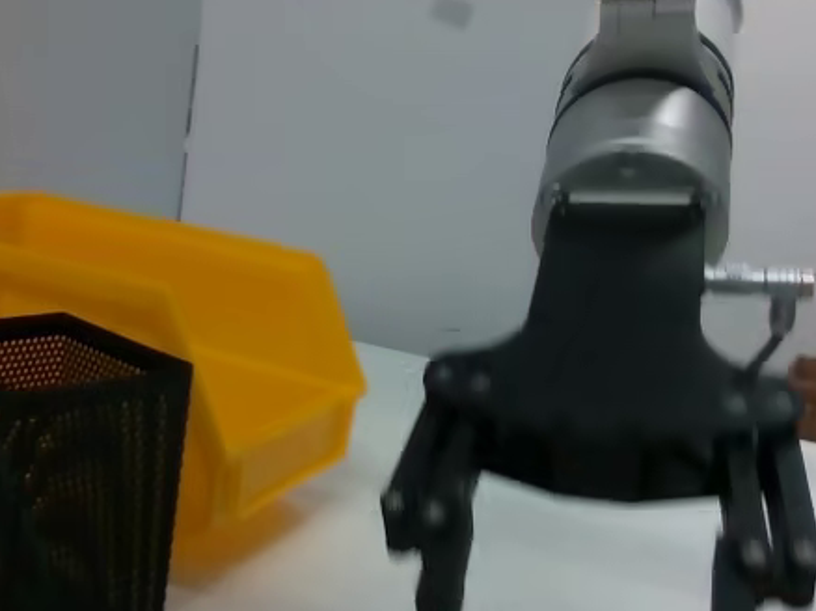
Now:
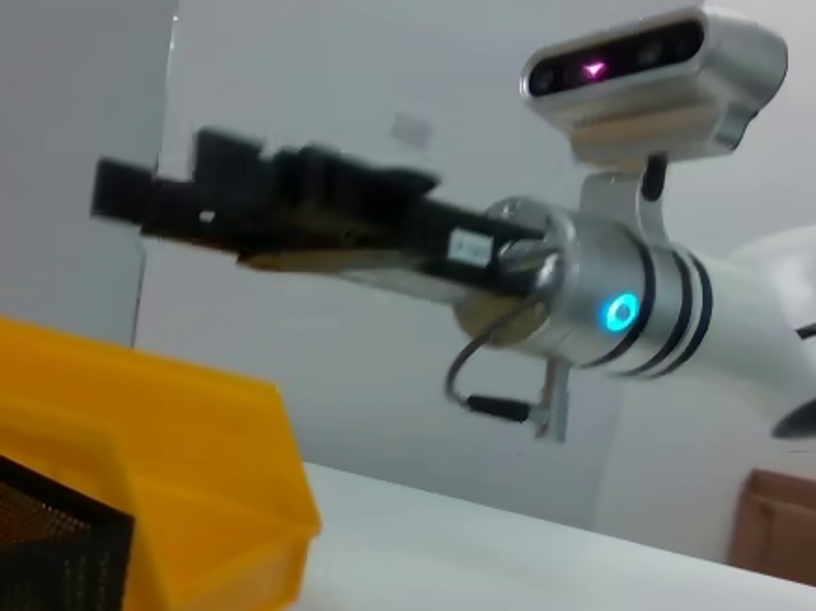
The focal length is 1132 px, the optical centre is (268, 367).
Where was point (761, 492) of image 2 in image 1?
[809, 377]
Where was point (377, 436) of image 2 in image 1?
[419, 315]
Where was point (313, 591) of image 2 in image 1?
[358, 453]
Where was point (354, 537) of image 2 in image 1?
[398, 406]
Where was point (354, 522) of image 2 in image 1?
[398, 393]
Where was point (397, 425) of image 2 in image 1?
[440, 303]
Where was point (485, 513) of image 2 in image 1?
hidden
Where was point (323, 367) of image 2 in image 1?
[366, 248]
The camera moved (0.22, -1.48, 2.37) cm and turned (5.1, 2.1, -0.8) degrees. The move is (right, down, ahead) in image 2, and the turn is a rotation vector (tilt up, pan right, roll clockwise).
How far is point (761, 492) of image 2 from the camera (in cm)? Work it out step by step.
Same point in image 1: (809, 377)
Lens distortion: small
With the camera's turn undone = (809, 377) rotated by (-5.1, -2.1, 0.8) degrees = (761, 484)
Parallax in y = 484 - 492 = -8 px, too small to triangulate
Estimated depth: about 244.6 cm
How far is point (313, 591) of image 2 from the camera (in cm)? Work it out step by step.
Same point in image 1: (358, 453)
Lens distortion: small
With the camera's turn undone = (358, 453) rotated by (-5.1, -2.1, 0.8) degrees = (315, 556)
Parallax in y = 556 - 591 = -35 px
Pixels from centre = 556 - 367 = 189 px
Depth = (focal length * move down - pixels from centre * move ahead) / parallax = (1132 * (-1.48) - 189 * 2.37) / (-35) = (-1675.36 - 447.93) / (-35) = -2123.29 / (-35) = 60.7 cm
